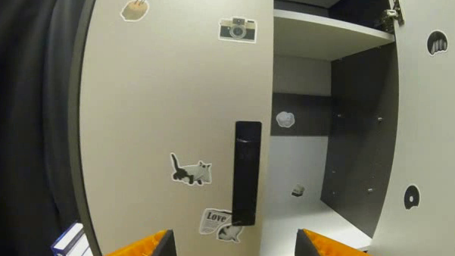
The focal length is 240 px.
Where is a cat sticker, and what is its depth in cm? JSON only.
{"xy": [194, 174], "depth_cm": 30.0}
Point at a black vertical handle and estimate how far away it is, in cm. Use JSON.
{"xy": [247, 129], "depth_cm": 26.5}
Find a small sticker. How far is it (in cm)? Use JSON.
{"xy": [136, 7], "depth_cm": 26.8}
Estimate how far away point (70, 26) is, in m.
0.656
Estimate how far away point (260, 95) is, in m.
0.299
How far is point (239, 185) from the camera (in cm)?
27.1
